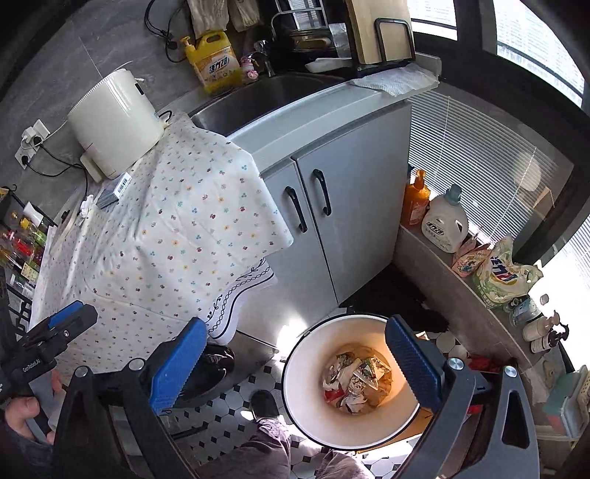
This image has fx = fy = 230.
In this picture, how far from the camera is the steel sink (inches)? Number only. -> 22.3
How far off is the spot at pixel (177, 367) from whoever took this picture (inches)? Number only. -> 2.9
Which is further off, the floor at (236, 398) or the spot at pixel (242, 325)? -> floor at (236, 398)
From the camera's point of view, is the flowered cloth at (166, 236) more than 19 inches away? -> No.
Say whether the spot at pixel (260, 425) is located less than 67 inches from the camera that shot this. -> Yes.
